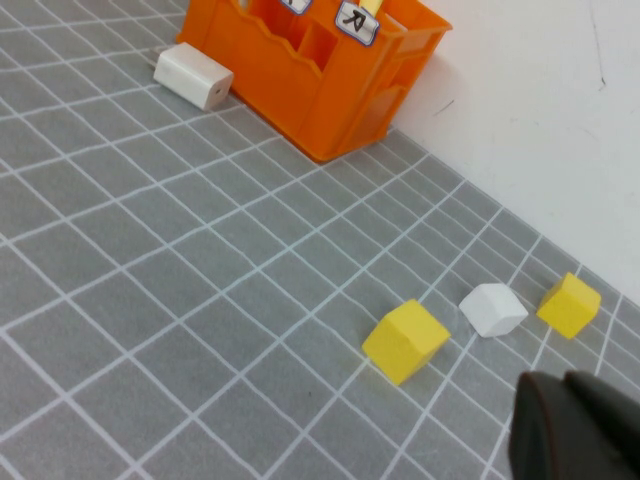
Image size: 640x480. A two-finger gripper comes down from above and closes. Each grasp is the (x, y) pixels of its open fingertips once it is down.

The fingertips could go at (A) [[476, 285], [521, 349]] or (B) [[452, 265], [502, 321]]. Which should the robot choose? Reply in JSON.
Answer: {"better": "A", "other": "finger_hits_object"}

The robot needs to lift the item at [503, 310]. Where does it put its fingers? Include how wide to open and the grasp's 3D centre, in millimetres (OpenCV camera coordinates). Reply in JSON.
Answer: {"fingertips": [[462, 286], [509, 349]], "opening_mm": 63, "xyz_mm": [132, 49, 477]}

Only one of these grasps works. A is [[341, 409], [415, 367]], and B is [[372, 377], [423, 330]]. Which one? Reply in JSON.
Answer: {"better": "B", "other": "finger_hits_object"}

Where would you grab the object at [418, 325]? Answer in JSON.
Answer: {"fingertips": [[368, 320], [429, 383]]}

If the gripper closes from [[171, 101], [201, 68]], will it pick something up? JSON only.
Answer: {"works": false, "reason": "blocked"}

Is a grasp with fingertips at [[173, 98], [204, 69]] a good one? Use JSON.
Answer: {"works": false, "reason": "blocked"}

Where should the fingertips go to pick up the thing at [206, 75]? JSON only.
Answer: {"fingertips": [[153, 62], [228, 106]]}

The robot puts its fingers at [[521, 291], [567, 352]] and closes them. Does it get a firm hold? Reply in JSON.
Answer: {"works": false, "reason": "slips"}

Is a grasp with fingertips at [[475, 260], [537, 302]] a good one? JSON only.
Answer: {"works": false, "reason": "finger_hits_object"}

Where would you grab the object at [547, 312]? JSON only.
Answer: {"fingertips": [[533, 290], [590, 332]]}

